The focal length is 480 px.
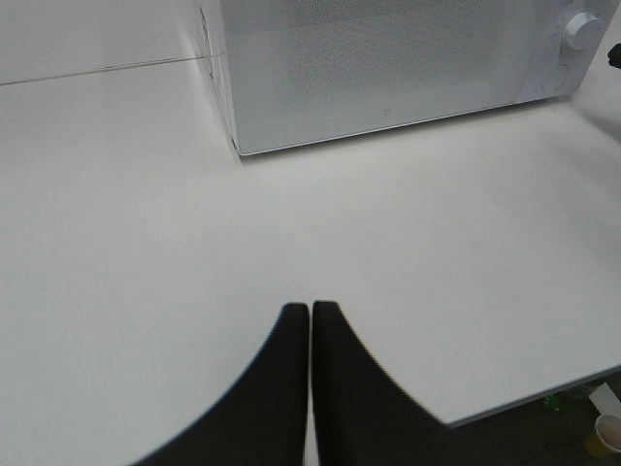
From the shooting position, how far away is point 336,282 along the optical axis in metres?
0.429

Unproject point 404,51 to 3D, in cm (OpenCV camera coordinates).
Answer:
(9.4, -15.8, 47.6)

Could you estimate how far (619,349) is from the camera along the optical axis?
1.278ft

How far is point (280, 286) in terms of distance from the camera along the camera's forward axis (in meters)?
0.425

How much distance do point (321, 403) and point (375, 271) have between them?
349 mm

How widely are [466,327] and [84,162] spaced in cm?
42.8

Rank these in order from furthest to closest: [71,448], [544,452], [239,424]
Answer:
[544,452] > [71,448] > [239,424]

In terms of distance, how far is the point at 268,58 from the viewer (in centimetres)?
43.4

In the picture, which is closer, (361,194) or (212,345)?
(212,345)

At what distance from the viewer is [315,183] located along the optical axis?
512 millimetres

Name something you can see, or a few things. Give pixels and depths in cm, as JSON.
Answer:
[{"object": "microwave", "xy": [388, 58], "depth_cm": 47.6}]

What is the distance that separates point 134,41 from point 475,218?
0.542 meters

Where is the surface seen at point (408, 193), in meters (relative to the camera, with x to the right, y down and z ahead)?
(0.105, -0.019, 0.502)

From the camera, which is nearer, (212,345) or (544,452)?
(212,345)

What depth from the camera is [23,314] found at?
1.335 feet

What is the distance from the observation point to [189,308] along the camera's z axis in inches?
16.17

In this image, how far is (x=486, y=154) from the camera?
543 millimetres

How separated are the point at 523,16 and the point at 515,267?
0.256m
